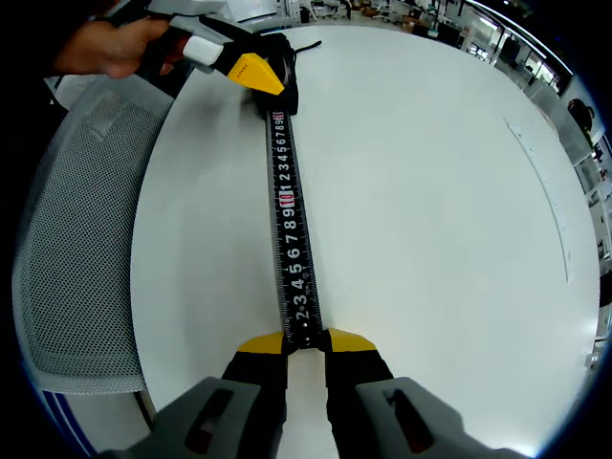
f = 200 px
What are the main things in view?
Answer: Tape measure, white table, mesh chair, two grippers, a hand
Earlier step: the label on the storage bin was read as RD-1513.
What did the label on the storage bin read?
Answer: The storage bin's label read RD-1513.
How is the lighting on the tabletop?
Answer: Bright, with glare at the lower right
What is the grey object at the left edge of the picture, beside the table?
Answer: A mesh chair
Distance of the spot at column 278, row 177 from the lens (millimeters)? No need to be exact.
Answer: Approx. 141 mm.
